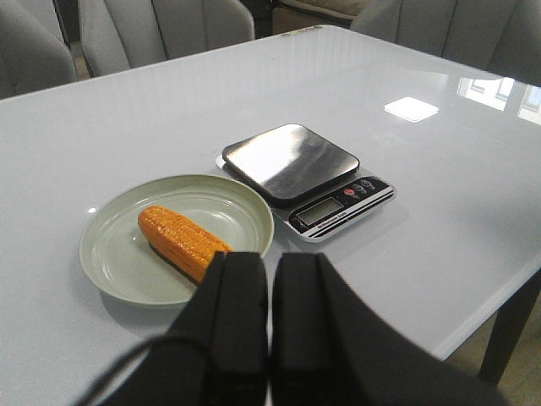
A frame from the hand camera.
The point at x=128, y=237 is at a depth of 17.9 in.
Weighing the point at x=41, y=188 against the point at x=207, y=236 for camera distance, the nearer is the point at x=207, y=236.
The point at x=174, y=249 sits 15.7 in from the camera.
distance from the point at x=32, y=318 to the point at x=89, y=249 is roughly 3.0 in
